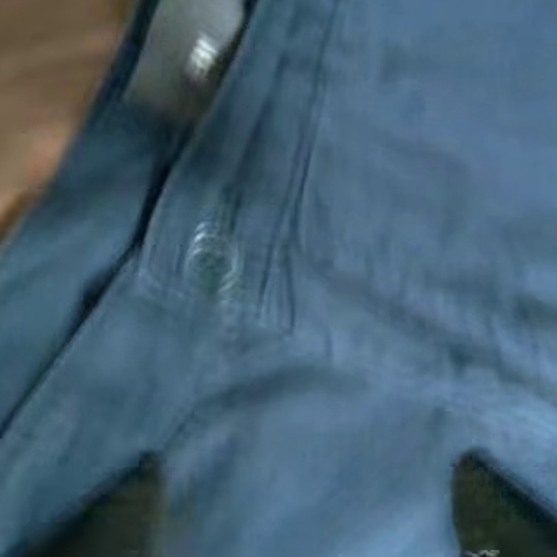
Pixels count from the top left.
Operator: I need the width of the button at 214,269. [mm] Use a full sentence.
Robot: Side to side, the width of the button at 214,269 is about 17 millimetres.
